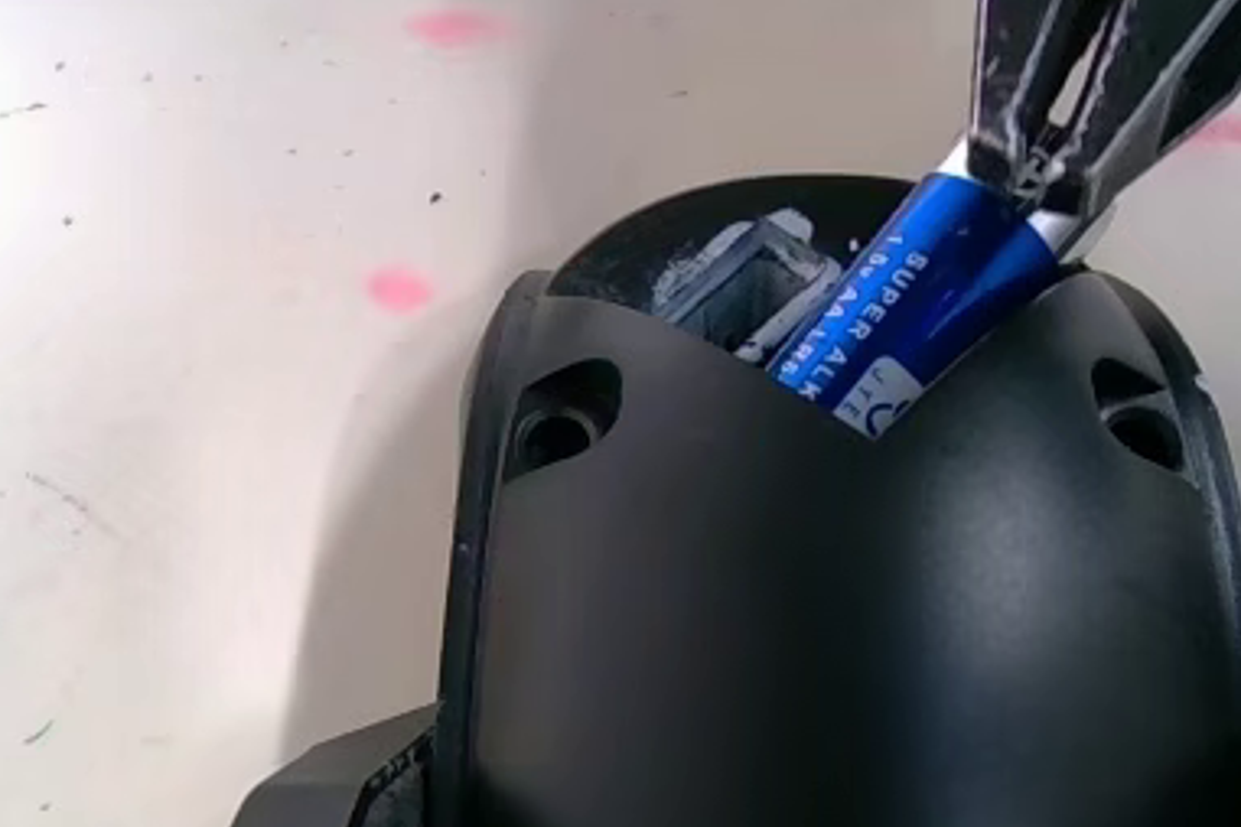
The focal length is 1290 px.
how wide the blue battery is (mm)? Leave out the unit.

11

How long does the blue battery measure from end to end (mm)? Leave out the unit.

21

